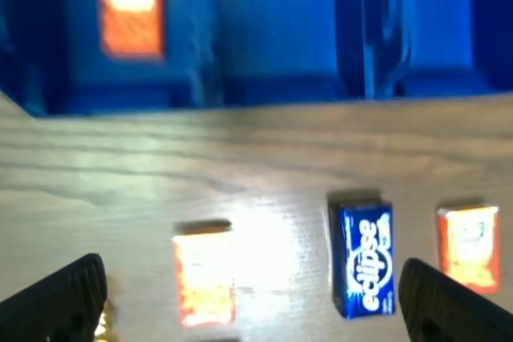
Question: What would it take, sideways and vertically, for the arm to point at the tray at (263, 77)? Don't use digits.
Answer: two millimetres to the right / fifteen millimetres up

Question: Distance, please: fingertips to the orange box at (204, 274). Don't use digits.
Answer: one hundred fifty-six millimetres

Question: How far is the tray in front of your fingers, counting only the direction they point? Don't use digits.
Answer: one hundred sixty-five millimetres

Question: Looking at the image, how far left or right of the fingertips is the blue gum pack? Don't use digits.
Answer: seventy-three millimetres to the right

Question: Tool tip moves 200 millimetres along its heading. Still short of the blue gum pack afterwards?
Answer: no

